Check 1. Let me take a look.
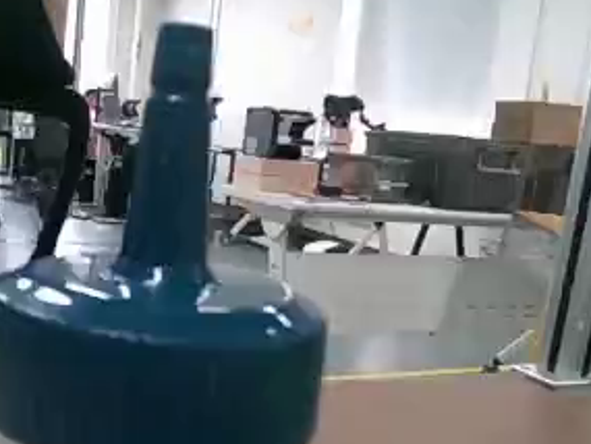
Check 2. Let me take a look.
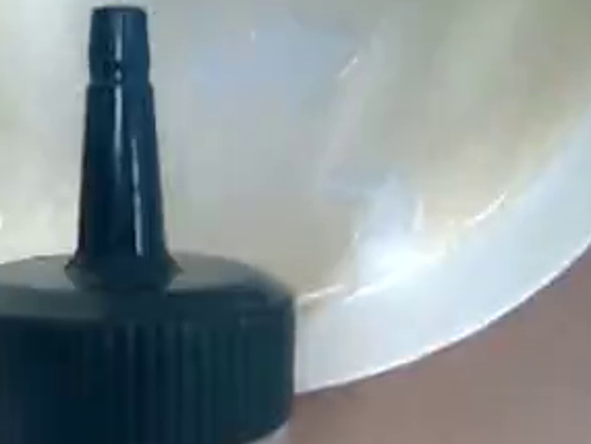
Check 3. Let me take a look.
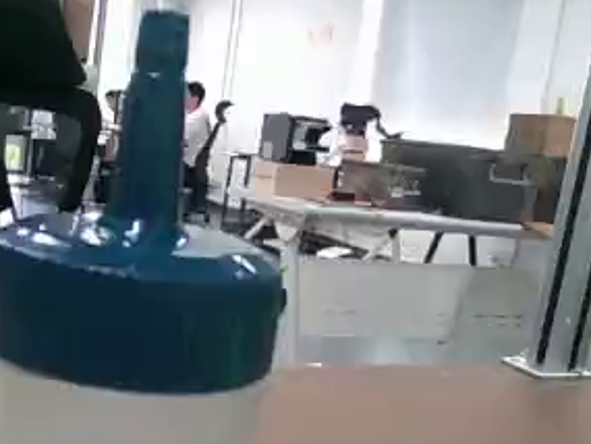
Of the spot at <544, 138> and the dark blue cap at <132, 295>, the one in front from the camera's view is the dark blue cap at <132, 295>.
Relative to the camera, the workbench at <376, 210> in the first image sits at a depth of 2.30 metres.
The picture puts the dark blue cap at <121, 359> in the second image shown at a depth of 0.09 metres.
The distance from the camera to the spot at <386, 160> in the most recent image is 2.79 metres.
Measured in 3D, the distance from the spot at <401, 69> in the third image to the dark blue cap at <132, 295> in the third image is 5.65 metres.
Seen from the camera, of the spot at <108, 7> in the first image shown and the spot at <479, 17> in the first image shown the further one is the spot at <108, 7> in the first image shown.
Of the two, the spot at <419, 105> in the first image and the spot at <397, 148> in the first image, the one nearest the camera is the spot at <397, 148> in the first image.
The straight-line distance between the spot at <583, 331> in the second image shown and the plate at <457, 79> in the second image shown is 0.10 metres.
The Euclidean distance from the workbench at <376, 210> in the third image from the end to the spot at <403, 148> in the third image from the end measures 0.44 metres.
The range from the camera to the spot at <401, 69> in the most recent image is 5.63 metres.
